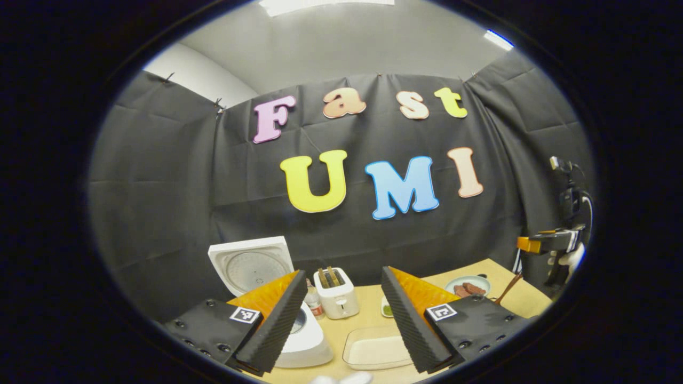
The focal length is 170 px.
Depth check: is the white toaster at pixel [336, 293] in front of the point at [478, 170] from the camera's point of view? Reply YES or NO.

YES.

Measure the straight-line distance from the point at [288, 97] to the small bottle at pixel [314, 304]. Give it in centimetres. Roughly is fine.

Approximately 132 centimetres.

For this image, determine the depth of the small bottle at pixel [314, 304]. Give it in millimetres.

Approximately 504 millimetres.

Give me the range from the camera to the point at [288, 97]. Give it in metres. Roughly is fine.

Approximately 0.96 metres.

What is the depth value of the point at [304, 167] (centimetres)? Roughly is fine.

Approximately 90 centimetres.

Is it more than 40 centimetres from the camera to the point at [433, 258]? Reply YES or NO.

YES.

